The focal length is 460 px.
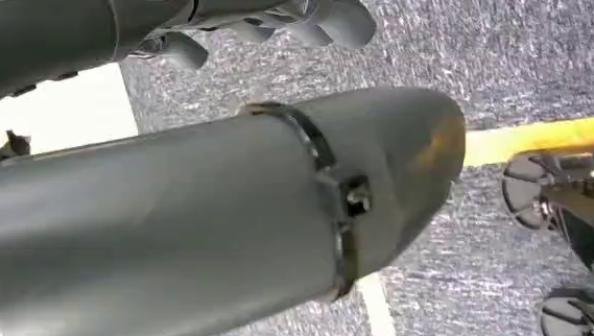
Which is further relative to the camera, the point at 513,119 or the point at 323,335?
the point at 323,335

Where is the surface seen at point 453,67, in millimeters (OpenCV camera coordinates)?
(187, -122, 560)

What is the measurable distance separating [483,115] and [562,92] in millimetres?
81

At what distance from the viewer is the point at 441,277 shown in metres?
0.654

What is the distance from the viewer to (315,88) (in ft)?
2.261

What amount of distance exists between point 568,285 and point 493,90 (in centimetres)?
24.1

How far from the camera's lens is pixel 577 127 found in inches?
19.65

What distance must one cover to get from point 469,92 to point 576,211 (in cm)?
20.6

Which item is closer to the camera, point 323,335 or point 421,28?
point 421,28

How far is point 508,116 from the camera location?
1.761ft

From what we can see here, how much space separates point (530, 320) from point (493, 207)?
14.9 centimetres

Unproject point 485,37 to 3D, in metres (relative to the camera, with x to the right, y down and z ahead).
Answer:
(0.213, -0.149, 0.530)

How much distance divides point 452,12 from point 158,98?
61.3 centimetres

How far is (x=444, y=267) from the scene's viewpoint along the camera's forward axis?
647 mm

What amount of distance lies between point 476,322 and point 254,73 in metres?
0.495

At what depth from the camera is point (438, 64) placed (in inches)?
22.41

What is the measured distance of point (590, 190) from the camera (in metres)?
0.462

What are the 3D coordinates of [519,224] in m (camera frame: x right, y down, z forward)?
(0.260, 0.066, 0.562)

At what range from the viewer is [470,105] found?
22.00 inches

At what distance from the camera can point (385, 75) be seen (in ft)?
2.021
